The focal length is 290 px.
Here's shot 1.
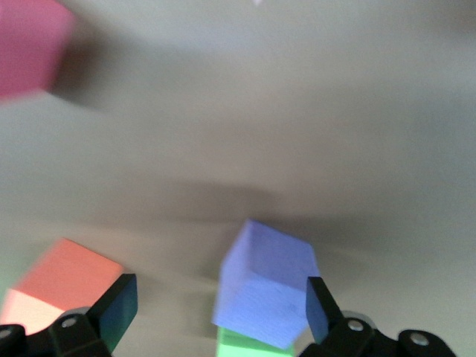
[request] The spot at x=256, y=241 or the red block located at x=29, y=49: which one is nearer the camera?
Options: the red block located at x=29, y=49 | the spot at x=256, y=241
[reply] the red block located at x=29, y=49
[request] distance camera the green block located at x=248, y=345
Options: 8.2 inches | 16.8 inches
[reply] 8.2 inches
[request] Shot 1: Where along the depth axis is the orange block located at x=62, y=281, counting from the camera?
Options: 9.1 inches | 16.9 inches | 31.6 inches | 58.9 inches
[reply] 9.1 inches
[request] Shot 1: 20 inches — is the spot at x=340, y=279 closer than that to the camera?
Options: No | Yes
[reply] Yes
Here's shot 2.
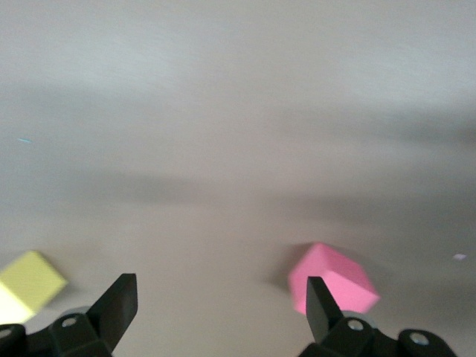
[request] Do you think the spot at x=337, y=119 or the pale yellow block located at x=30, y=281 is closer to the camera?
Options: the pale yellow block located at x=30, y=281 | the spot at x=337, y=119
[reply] the spot at x=337, y=119
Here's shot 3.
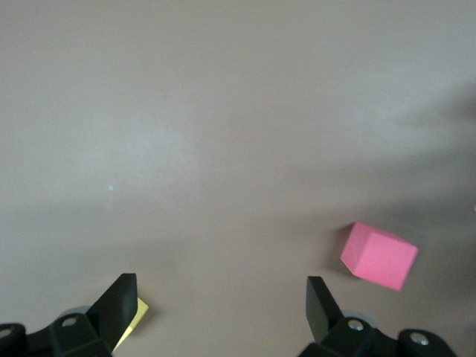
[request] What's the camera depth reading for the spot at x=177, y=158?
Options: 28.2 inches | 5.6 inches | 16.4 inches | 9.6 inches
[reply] 16.4 inches
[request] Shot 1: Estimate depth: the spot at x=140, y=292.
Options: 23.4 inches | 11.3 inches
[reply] 11.3 inches
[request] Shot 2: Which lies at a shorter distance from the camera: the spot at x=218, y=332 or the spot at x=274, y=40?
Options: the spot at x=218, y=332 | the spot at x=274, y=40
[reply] the spot at x=274, y=40
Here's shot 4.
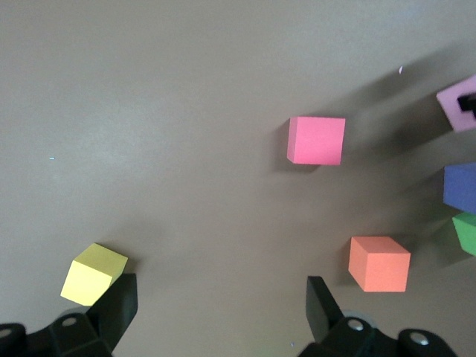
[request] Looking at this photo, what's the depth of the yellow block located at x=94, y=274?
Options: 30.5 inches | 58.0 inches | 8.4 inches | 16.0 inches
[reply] 16.0 inches
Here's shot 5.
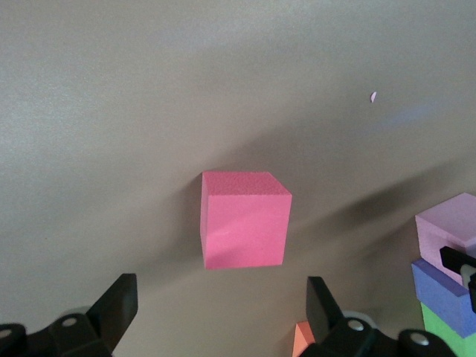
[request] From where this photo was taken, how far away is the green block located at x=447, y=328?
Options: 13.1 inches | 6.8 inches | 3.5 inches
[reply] 13.1 inches
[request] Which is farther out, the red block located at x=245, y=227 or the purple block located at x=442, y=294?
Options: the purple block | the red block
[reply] the purple block
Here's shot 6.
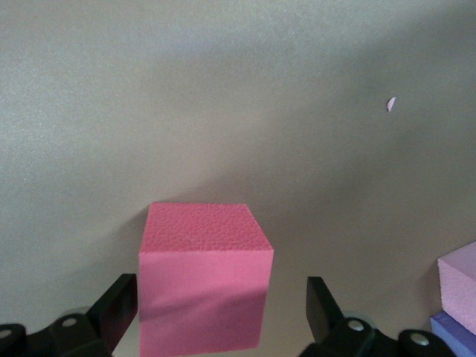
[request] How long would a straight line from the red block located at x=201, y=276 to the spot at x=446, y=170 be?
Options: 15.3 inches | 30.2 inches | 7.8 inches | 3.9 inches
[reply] 7.8 inches
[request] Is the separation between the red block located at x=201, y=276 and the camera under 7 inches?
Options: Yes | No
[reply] Yes
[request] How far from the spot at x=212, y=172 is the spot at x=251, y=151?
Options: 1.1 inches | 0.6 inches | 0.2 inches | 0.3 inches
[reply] 1.1 inches
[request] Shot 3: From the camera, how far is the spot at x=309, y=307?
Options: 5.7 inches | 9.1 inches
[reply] 5.7 inches
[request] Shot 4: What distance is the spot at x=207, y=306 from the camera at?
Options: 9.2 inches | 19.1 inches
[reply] 19.1 inches
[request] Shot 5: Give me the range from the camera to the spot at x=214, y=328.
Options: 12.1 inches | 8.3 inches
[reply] 12.1 inches
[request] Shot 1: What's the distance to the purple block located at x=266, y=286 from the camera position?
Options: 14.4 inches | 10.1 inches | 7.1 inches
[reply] 7.1 inches
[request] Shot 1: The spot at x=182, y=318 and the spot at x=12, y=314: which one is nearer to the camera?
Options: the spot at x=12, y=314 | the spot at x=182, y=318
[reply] the spot at x=12, y=314
